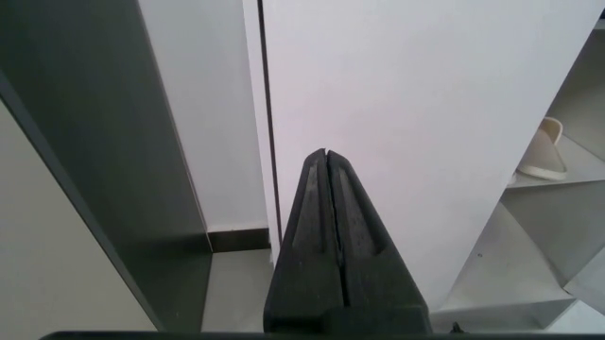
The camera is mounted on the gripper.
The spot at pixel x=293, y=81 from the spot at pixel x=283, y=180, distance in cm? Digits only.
7
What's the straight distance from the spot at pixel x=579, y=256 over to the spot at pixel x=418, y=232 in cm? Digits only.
26
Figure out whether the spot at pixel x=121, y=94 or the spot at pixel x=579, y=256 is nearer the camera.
spot at pixel x=121, y=94
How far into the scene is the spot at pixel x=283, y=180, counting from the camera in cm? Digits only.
20
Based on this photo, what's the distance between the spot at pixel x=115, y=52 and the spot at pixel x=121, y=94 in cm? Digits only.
4
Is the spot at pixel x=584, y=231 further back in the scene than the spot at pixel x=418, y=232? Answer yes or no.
Yes
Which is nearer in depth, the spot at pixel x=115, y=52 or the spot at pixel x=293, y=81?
spot at pixel x=293, y=81
